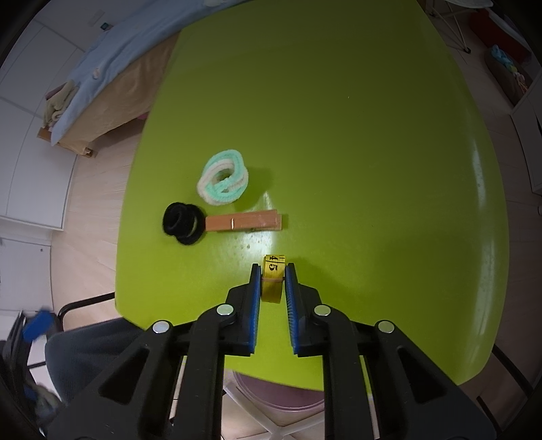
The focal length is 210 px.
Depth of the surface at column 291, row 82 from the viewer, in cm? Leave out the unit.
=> 17.7
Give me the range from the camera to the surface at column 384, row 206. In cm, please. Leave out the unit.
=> 13.5
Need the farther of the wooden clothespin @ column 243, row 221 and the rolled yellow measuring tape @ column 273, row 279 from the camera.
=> wooden clothespin
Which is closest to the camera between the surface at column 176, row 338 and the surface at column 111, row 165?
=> surface at column 176, row 338
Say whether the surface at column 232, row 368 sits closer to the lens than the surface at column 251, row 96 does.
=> yes
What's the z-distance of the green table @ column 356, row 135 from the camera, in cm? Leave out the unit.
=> 15.0
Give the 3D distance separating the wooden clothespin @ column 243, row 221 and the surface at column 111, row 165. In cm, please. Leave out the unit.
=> 125.5
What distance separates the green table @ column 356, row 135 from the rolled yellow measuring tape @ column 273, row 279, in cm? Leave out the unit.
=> 12.7
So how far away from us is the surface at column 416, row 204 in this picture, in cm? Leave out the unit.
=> 12.8
